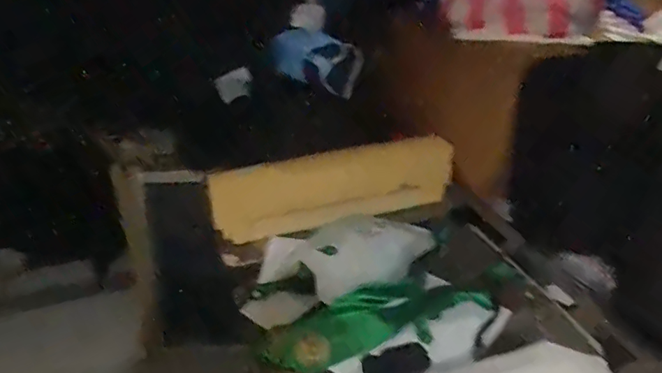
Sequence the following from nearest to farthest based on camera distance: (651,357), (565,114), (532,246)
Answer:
(651,357), (565,114), (532,246)

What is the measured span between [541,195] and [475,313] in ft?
1.092

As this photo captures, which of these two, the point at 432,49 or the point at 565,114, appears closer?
the point at 565,114

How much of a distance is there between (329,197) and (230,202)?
217mm

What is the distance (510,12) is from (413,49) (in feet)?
0.730

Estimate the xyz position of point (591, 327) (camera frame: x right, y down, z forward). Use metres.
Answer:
(0.446, 0.240, 0.838)

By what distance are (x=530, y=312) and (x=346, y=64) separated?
0.602 meters

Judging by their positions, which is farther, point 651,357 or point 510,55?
point 510,55

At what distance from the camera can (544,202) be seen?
3.374 feet

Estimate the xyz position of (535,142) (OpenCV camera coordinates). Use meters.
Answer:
(0.421, -0.091, 1.010)

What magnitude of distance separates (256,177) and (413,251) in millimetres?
354

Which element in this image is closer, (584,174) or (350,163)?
(584,174)

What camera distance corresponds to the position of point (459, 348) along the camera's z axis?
2.600 feet

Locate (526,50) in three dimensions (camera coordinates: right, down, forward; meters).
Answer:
(0.379, -0.263, 0.951)

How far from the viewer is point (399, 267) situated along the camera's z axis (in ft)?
2.845

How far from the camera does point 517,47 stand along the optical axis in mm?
960

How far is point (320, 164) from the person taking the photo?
1.069 m

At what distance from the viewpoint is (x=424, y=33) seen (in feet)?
3.596

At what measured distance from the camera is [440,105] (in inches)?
43.11

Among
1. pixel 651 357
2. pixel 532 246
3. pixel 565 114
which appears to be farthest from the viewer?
pixel 532 246

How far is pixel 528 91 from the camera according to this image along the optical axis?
975 millimetres

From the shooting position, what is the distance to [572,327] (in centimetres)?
83.7

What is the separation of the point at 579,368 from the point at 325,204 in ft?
2.030
